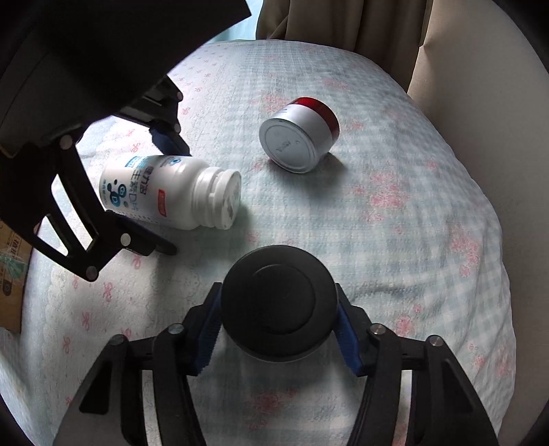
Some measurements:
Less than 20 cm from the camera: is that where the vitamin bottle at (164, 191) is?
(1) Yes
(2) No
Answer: (1)
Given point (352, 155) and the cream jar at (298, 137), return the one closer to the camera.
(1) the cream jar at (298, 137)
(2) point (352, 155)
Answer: (1)
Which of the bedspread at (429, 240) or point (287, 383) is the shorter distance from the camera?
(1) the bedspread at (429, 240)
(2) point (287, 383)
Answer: (2)
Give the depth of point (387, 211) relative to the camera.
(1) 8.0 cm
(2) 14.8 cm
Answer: (2)
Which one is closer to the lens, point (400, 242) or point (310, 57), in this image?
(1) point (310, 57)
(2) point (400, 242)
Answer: (2)
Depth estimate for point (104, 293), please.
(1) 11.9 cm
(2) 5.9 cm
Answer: (1)
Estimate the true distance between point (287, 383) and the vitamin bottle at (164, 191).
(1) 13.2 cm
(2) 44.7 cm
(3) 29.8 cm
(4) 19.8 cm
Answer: (1)
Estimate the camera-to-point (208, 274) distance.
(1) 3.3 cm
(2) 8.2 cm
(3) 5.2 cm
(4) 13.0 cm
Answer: (4)
